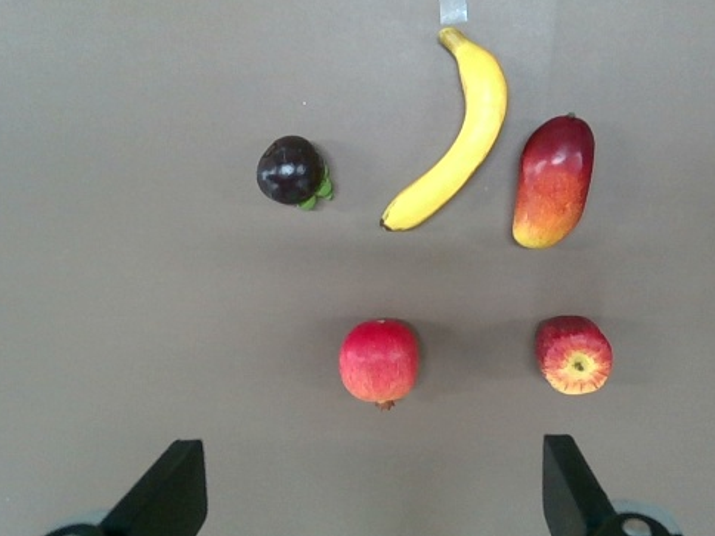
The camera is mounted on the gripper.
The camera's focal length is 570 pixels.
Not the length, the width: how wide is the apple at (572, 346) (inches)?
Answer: 2.6 in
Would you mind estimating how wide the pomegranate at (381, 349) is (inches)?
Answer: 3.0 in
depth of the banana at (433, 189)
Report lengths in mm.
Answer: 516 mm
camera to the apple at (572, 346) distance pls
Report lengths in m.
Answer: 0.512 m
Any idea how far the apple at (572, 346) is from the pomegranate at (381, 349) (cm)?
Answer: 17.1 cm
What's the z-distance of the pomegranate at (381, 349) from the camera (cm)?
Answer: 52.3 cm
